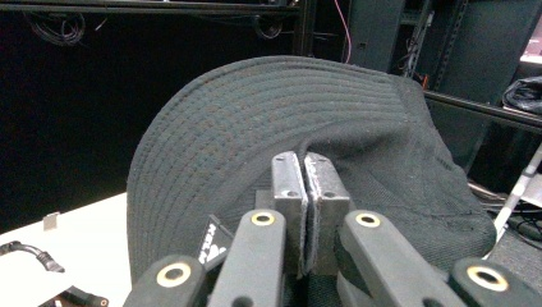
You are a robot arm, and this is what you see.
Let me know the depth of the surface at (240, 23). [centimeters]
128.3 centimeters

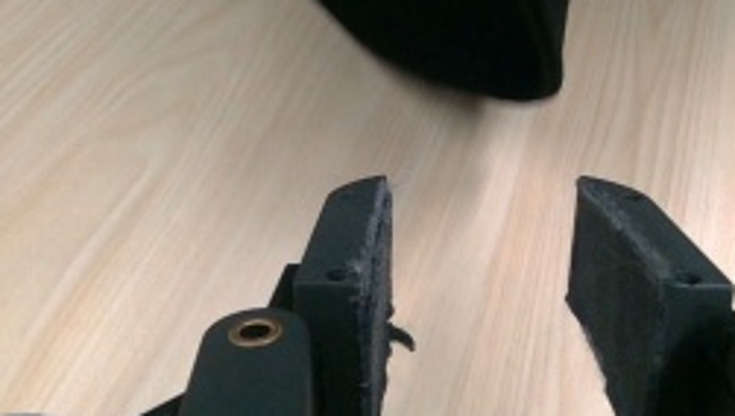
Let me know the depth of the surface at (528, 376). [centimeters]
17.7 centimeters

